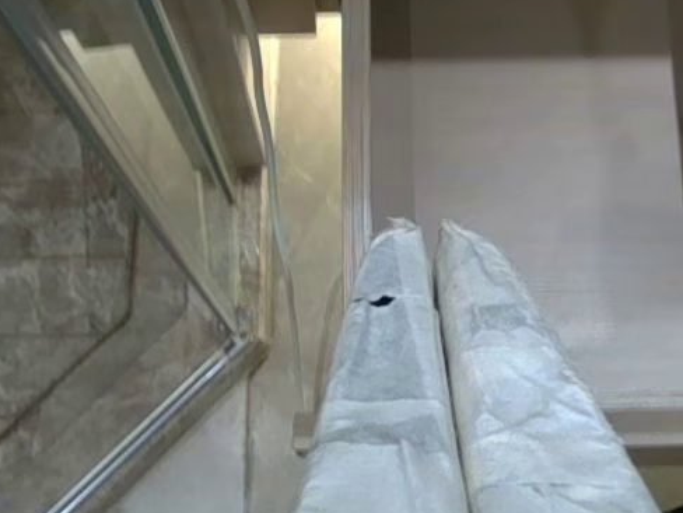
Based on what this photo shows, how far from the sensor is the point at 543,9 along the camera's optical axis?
703mm

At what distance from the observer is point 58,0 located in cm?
38.6

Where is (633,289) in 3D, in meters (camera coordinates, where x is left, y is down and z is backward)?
(-0.209, 0.025, -0.642)

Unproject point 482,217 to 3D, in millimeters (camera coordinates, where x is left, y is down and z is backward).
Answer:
(-102, -27, -656)

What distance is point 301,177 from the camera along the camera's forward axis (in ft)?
3.119

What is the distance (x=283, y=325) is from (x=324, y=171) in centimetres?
16.7

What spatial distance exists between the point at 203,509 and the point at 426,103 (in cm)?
43.8

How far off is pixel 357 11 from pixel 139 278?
43.2cm

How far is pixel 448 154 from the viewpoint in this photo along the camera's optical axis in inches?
26.42

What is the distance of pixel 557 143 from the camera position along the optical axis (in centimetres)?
67.3

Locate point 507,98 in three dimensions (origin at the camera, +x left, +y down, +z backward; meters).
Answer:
(-0.125, -0.118, -0.683)

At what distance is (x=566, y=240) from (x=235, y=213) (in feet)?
1.208

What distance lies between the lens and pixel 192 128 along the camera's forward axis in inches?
28.02

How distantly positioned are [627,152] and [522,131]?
80mm

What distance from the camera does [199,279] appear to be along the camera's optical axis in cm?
64.5

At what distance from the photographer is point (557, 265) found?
64.7cm

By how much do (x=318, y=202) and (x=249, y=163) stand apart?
8.5cm

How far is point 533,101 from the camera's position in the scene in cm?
68.2
